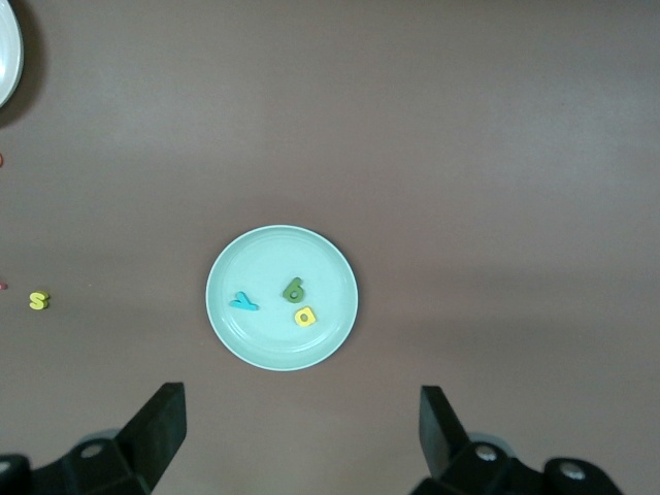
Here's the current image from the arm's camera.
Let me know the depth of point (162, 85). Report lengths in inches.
20

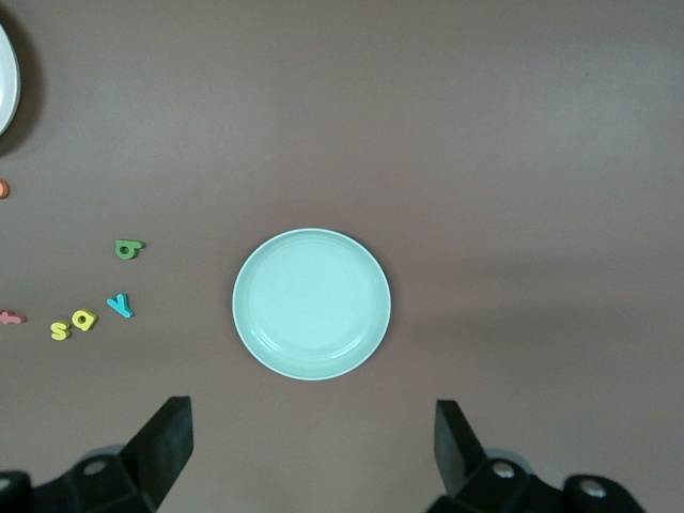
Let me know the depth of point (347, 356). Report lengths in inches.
22

